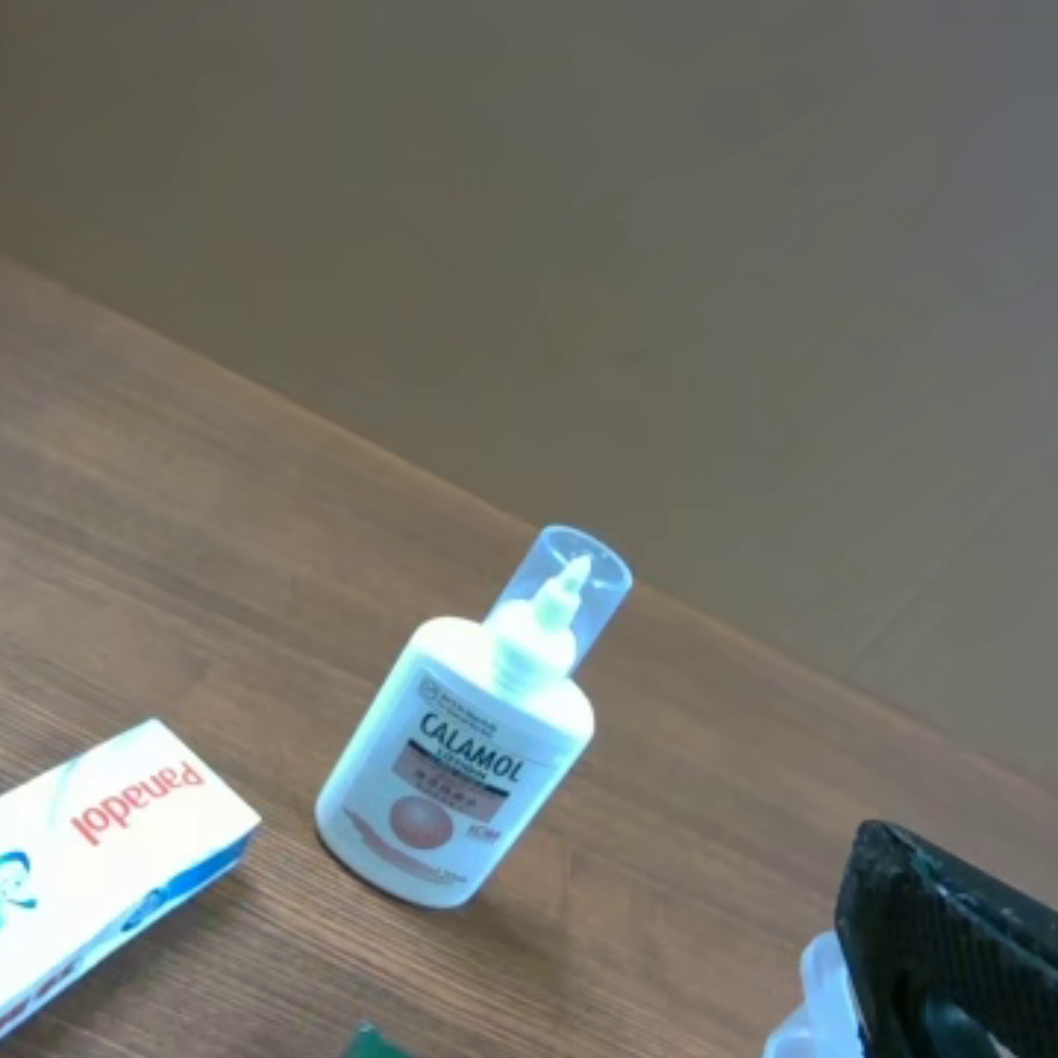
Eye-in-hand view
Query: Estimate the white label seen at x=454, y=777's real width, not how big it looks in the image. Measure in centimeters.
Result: Approximately 5.0 centimeters.
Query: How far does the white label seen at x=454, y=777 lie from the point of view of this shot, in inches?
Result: Approximately 11.6 inches.
